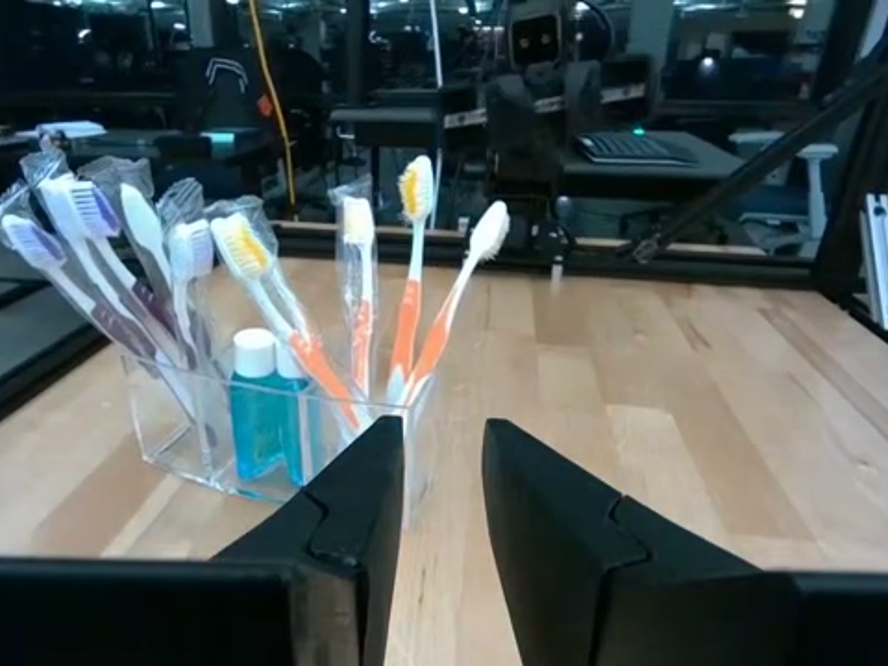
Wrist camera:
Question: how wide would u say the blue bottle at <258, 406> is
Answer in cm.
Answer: 3.1 centimetres.

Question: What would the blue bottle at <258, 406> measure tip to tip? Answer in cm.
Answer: 9.1 centimetres.

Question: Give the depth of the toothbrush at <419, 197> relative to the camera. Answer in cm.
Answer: 31.0 centimetres.

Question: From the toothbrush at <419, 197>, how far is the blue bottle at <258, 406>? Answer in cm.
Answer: 14.4 centimetres.

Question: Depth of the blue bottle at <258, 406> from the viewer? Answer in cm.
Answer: 33.4 centimetres.

